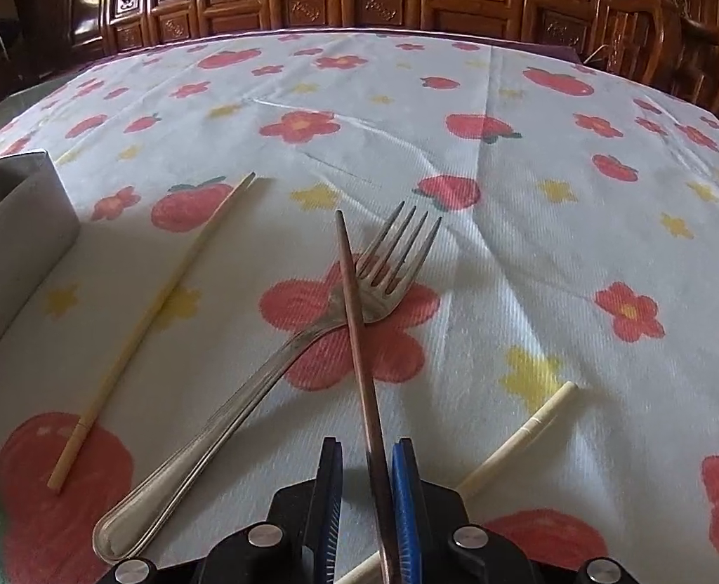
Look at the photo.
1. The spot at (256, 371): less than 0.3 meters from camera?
Yes.
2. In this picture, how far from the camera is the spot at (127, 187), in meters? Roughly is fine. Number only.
0.25
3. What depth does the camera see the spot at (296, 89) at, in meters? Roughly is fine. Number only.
0.35
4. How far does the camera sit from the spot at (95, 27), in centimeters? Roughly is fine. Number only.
122
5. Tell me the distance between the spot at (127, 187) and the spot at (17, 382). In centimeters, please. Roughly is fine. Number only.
15
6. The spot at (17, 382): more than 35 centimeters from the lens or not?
No.
